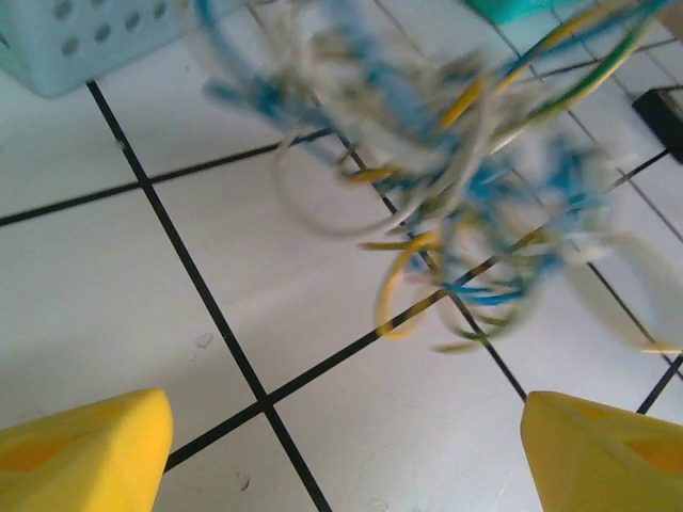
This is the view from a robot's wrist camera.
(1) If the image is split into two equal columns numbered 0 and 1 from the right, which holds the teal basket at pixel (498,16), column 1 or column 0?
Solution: Column 0
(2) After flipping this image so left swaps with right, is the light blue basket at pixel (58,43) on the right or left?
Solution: Right
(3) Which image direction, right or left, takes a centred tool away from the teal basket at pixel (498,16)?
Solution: Left
